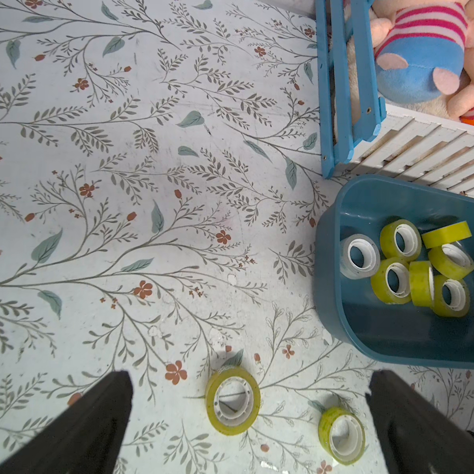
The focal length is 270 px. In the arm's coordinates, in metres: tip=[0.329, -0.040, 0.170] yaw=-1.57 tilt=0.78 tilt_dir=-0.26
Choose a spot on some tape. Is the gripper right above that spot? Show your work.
Tape: at (340, 428)
Spot straight below the gripper: (213, 342)
Offset right in the image ≈ 0.128 m
Offset up in the image ≈ -0.077 m
Image right, in the arm's axes = (cos(yaw), sin(yaw)) = (cos(-1.57), sin(-1.57)) = (0.001, -1.000)
Image up, in the arm's axes = (-sin(yaw), cos(yaw)) = (1.000, 0.001)
Move = offset right × image right + offset up × image up = 0.128 × (0.001, -1.000) + (-0.077) × (1.000, 0.001) = (-0.077, -0.128) m
New position = tip + move = (0.329, -0.040) + (-0.077, -0.128) = (0.252, -0.168) m
Distance to move = √((-0.077)² + (-0.128)²) = 0.149 m
Lined up (within 0.02 m)? 0.149 ≥ 0.02, so no
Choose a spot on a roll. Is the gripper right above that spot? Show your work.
Roll: at (364, 270)
Spot straight below the gripper: (213, 342)
Offset right in the image ≈ 0.161 m
Offset up in the image ≈ 0.067 m
Image right, in the arm's axes = (cos(yaw), sin(yaw)) = (cos(-1.57), sin(-1.57)) = (0.001, -1.000)
Image up, in the arm's axes = (-sin(yaw), cos(yaw)) = (1.000, 0.001)
Move = offset right × image right + offset up × image up = 0.161 × (0.001, -1.000) + 0.067 × (1.000, 0.001) = (0.067, -0.161) m
New position = tip + move = (0.329, -0.040) + (0.067, -0.161) = (0.396, -0.201) m
Distance to move = √(0.067² + (-0.161)²) = 0.174 m
Lined up (within 0.02 m)? 0.174 ≥ 0.02, so no
